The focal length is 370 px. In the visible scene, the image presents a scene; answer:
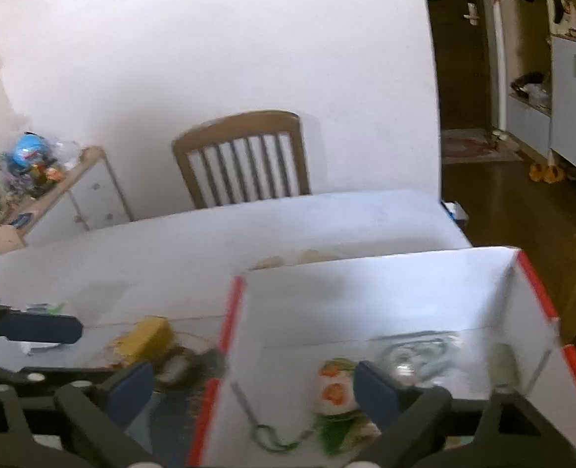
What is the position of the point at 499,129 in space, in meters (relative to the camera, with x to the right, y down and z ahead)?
(1.752, -0.909, 2.610)

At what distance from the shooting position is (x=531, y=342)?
27.1 centimetres

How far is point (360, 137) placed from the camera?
1326 mm

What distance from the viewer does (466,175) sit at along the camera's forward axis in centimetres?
226.1

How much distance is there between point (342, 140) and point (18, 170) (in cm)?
124.5

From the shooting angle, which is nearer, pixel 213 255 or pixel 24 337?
pixel 24 337

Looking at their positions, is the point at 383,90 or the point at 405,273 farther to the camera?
the point at 383,90

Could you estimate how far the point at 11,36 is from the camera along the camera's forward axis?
1.019 metres

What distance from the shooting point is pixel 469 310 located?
35.1 centimetres

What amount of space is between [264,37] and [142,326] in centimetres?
106.4

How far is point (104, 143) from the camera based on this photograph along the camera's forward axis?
4.310 ft

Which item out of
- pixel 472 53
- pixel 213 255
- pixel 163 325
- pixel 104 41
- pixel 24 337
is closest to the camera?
pixel 24 337

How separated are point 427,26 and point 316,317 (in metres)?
1.186

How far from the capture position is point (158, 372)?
393 millimetres

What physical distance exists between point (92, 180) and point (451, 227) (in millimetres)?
1209

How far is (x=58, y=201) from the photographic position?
100.7cm

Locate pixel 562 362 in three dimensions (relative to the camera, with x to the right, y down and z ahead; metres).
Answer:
(0.214, 0.088, 0.211)
